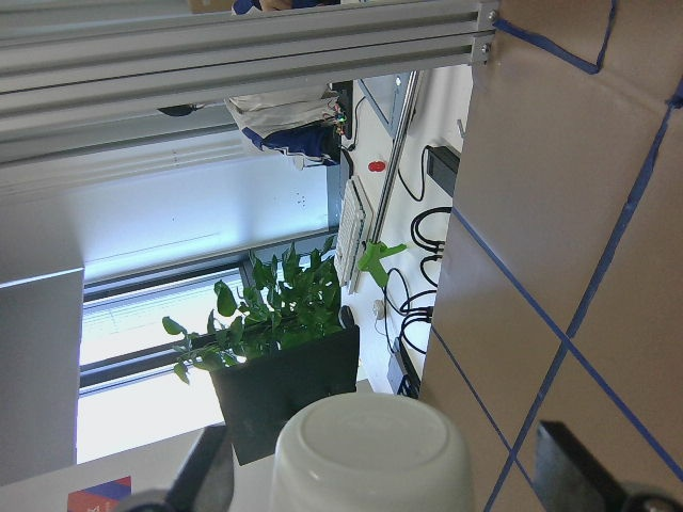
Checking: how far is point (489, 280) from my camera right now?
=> About 24.2 inches from the camera.
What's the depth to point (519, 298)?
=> About 22.2 inches.
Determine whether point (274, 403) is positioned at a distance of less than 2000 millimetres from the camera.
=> yes
